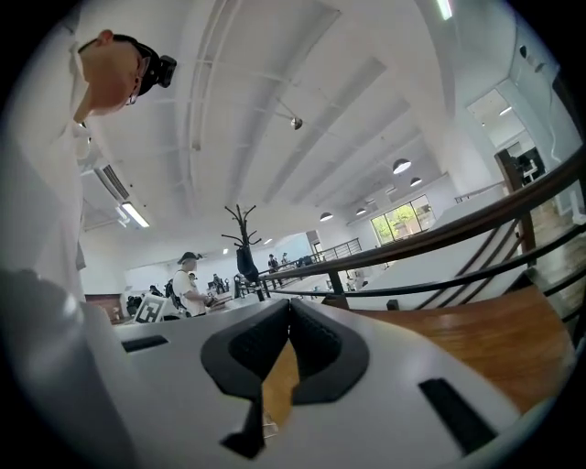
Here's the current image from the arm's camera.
Q: How far back from the lens is the spot at column 337, row 161?
(a) 4.27 metres
(b) 8.99 metres
A: a
Q: How far back from the lens is the spot at column 294, row 148?
(a) 1.69 metres
(b) 3.41 metres
(c) 13.93 metres
(d) 6.89 metres
A: b
Q: How far back from the lens is the spot at column 170, row 207?
(a) 3.43 metres
(b) 5.41 metres
A: a
Q: How far back from the lens is the spot at column 368, row 183?
(a) 5.75 metres
(b) 12.03 metres
A: a
Q: How far back from the lens is the spot at column 321, row 137?
(a) 3.19 metres
(b) 2.17 metres
A: a
